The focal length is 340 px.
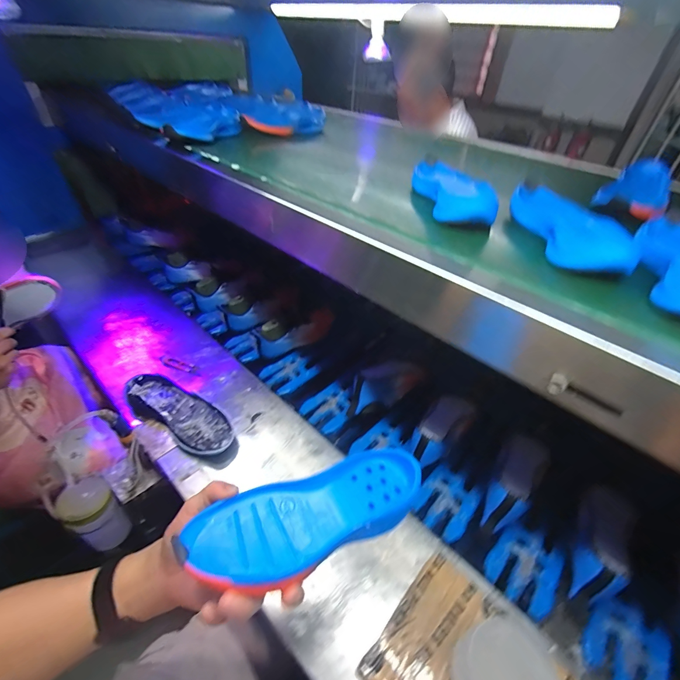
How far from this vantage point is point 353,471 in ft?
1.224

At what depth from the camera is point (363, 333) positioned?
2.889 ft

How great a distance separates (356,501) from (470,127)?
144.9cm

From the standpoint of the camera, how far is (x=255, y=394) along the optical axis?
0.721m

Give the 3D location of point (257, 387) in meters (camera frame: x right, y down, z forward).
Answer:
(-0.178, 0.102, 0.733)

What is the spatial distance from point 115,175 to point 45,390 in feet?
2.806

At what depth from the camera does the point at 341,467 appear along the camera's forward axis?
363 millimetres

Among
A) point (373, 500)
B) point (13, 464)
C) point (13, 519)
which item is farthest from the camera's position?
point (13, 519)

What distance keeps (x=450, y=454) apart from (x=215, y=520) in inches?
19.46

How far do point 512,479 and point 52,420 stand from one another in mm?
1001

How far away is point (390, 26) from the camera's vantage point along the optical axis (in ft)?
3.948

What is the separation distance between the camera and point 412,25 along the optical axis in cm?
125.7

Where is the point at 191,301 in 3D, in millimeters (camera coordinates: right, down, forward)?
(-442, -116, 1013)

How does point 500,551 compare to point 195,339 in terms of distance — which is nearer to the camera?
point 500,551

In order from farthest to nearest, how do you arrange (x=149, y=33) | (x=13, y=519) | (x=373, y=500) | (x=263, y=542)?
(x=149, y=33) → (x=13, y=519) → (x=373, y=500) → (x=263, y=542)

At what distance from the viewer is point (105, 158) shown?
3.909 feet

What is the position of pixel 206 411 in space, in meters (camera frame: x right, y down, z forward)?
(-0.259, 0.139, 0.662)

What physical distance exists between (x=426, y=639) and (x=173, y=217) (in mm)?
1640

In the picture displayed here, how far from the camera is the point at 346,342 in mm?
887

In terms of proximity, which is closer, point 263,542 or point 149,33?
point 263,542

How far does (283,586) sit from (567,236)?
0.467 meters

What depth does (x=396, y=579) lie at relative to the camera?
1.582ft

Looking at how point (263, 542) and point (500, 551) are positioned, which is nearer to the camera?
point (263, 542)
